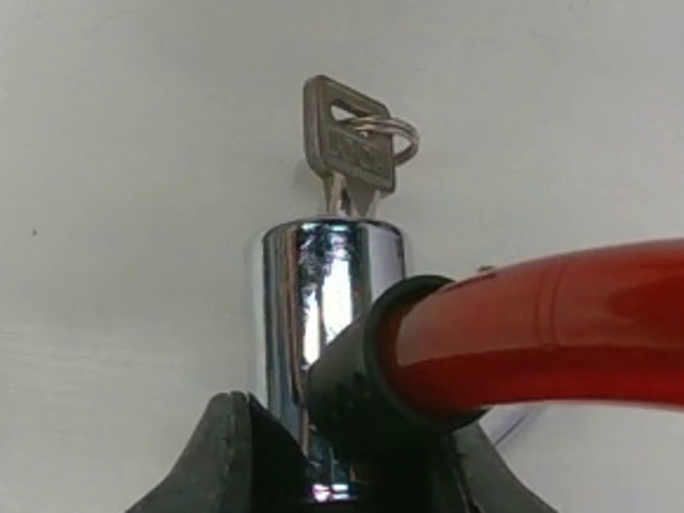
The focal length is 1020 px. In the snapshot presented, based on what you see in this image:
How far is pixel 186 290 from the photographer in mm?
215

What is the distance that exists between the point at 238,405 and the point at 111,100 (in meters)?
0.106

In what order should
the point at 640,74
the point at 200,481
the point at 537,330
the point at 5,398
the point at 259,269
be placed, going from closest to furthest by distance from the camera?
1. the point at 537,330
2. the point at 200,481
3. the point at 259,269
4. the point at 5,398
5. the point at 640,74

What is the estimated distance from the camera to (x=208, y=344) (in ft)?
0.699

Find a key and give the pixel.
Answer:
(353, 147)

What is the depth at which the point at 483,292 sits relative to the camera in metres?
0.090

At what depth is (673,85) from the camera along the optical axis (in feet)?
0.910

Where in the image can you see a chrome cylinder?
[311, 321]

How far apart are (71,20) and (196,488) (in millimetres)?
147

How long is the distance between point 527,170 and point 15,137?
121mm

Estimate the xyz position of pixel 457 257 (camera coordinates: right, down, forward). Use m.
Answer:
(0.027, 0.001, 0.239)

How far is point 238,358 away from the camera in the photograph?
21.4 cm

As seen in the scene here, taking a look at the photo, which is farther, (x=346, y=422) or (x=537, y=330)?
(x=346, y=422)

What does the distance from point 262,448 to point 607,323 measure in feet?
0.223

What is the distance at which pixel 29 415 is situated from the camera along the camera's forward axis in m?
0.197

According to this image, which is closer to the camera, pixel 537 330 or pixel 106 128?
pixel 537 330

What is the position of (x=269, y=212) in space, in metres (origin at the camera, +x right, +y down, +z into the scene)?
(-0.016, -0.009, 0.226)

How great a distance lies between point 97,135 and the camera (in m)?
0.218

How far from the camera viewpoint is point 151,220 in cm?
21.7
